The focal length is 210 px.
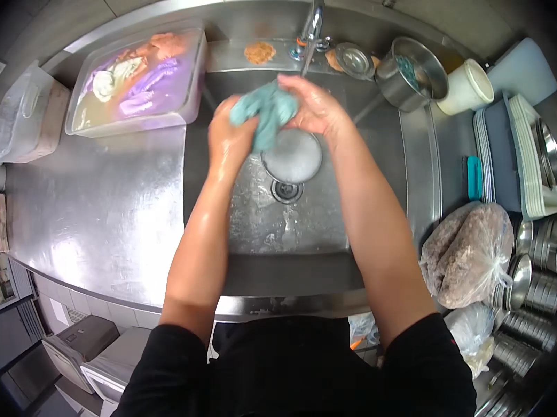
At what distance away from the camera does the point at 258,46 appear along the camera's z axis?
402mm

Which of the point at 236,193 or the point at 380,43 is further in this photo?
the point at 236,193

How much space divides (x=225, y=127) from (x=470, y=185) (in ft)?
2.081

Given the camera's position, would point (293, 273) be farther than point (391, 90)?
Yes

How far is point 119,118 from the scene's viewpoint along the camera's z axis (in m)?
0.325

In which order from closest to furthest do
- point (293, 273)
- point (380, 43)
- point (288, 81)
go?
point (288, 81), point (380, 43), point (293, 273)

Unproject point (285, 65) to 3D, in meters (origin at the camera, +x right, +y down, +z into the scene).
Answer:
(0.017, -0.345, 0.431)

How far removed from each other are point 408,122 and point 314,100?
31.6cm

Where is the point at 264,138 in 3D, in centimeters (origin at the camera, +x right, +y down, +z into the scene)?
(-2.2, -10.9, 32.2)

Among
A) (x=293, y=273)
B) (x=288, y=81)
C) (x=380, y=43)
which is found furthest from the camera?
(x=293, y=273)

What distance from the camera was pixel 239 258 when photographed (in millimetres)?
760

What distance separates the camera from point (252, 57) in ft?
1.342

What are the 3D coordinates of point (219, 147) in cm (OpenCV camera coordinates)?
(-8.5, -8.8, 29.1)

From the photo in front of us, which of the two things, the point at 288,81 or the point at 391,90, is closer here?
the point at 288,81

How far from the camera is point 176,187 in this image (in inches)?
16.47

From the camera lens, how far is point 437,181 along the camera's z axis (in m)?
0.439

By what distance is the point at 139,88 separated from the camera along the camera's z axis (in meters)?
0.319

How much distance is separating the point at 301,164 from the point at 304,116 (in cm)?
32.1

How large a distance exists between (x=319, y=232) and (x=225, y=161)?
1.835 ft

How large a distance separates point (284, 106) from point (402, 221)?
248 mm

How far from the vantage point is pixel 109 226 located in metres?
0.407

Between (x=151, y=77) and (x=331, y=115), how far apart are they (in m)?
0.366

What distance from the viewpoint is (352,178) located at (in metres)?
0.298
